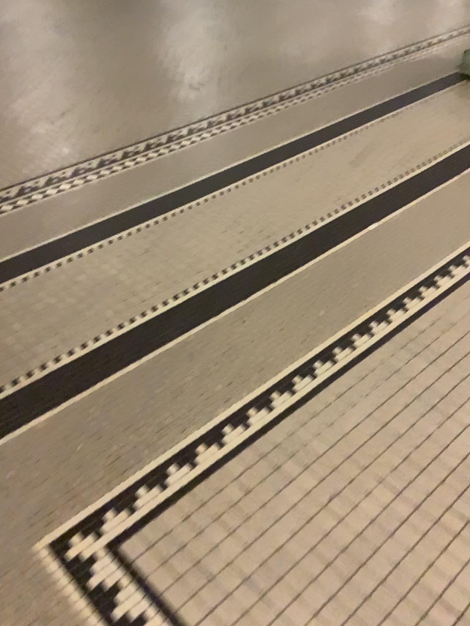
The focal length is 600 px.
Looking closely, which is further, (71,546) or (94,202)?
(94,202)

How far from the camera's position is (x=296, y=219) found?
2.20 m

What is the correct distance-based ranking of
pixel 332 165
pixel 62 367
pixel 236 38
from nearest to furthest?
pixel 62 367
pixel 332 165
pixel 236 38

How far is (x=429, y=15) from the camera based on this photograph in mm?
4364

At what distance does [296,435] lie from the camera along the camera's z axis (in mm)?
1393

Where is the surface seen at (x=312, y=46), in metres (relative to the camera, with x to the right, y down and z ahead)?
(0.53, -1.81, 4.09)

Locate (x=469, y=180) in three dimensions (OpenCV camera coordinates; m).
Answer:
(0.94, -0.54, 2.41)

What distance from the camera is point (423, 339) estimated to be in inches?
64.5

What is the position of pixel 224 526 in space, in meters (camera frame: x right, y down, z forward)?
(-0.02, 0.43, 1.21)

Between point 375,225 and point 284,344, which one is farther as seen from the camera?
point 375,225

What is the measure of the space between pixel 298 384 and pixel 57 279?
2.91ft

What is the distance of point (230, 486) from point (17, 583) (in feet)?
1.46

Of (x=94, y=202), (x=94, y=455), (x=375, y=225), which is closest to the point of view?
(x=94, y=455)

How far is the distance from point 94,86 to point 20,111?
523mm

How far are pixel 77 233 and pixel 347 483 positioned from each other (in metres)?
1.36

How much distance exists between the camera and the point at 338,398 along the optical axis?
4.85 feet

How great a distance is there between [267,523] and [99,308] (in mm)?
877

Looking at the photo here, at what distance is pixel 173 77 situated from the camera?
3.66 meters

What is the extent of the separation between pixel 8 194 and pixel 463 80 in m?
2.58

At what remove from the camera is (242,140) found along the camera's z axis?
9.28 feet

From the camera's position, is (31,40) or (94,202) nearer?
(94,202)

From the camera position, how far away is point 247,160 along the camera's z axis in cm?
263

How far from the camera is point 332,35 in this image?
4235 millimetres
